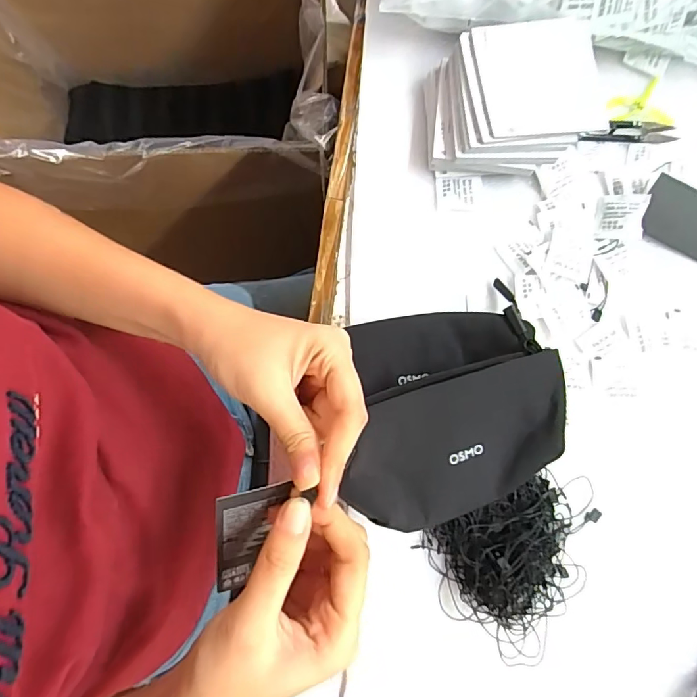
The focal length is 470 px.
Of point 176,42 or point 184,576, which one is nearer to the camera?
point 184,576

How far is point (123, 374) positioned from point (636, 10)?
0.528 metres

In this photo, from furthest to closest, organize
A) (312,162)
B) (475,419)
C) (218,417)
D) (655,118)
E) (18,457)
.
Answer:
(312,162) > (655,118) > (218,417) > (475,419) > (18,457)

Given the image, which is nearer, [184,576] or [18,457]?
[18,457]

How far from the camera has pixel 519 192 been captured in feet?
1.426

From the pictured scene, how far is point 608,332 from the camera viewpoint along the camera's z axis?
1.323 feet

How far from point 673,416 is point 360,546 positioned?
12.56 inches

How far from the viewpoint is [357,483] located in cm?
30.4

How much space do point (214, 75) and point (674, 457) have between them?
1.115 metres

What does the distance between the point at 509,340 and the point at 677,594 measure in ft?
0.782

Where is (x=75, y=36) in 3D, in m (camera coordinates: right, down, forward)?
(-0.511, -0.585, 0.869)

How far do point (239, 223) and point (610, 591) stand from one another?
63.3cm

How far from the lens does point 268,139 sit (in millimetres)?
615

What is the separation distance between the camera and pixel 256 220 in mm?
704

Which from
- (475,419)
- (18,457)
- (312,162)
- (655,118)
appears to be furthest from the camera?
(312,162)

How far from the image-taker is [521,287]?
411 millimetres

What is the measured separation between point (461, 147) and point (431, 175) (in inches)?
1.66

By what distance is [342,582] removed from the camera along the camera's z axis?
223 mm

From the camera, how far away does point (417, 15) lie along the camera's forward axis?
16.58 inches

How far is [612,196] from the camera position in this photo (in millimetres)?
431

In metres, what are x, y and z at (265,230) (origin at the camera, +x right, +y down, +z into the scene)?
(-0.126, -0.180, 0.712)

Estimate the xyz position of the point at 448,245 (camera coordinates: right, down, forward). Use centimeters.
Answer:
(9.0, -9.3, 42.3)

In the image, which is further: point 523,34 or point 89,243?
point 523,34
